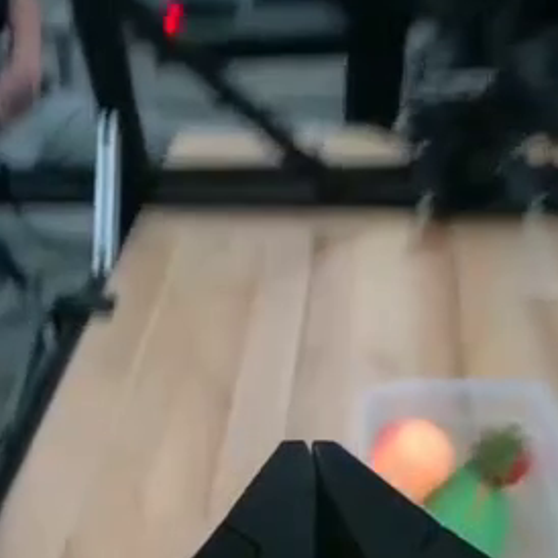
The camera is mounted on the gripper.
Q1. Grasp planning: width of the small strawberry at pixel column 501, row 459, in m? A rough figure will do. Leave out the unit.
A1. 0.03

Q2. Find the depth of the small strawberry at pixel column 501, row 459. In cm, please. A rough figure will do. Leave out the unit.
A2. 40

